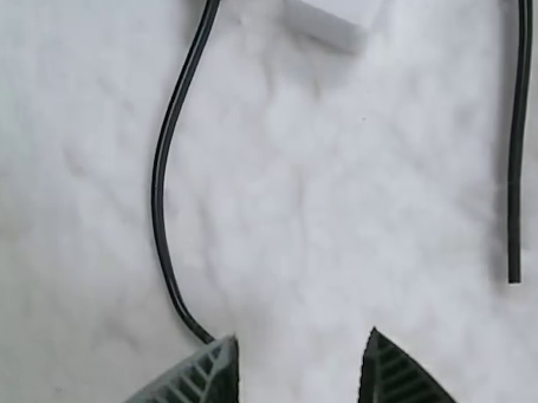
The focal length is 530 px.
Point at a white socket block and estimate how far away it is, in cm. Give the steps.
Pixel: (335, 6)
Edge pixels: (286, 11), (381, 11)
Size in the image = 381 − 286 = 95 px
Physical size ≈ 3.0 cm
Distance from the camera = focal length × physical size / size in the image = 530 × 3.0 / 95 = 16.7 cm
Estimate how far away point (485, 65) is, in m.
0.169
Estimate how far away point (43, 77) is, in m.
0.196
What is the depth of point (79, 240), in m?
0.188
